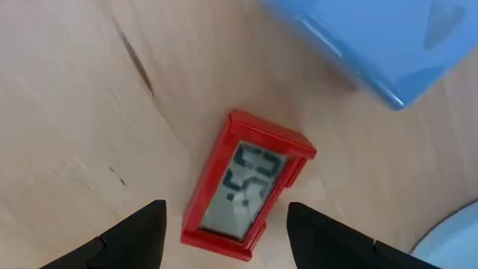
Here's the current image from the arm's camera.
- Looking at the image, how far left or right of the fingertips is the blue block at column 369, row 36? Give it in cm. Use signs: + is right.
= 4.1
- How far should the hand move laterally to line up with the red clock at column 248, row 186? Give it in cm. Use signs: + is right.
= 1.1
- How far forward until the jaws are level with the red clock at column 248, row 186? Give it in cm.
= 1.8
